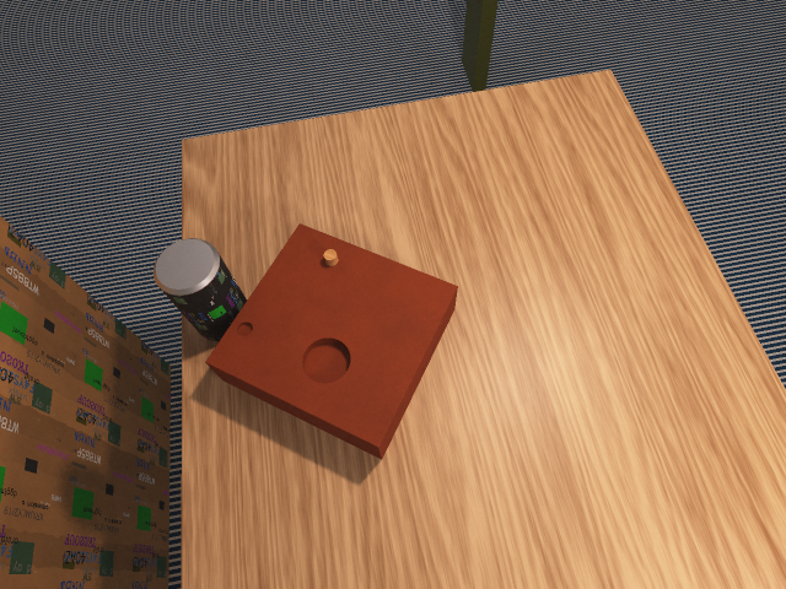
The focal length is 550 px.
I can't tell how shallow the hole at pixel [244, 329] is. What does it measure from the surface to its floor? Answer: 5 mm
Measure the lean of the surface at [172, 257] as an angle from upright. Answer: 90°
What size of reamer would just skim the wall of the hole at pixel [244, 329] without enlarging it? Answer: 17 mm
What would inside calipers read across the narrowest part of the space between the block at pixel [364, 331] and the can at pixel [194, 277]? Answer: 11 mm
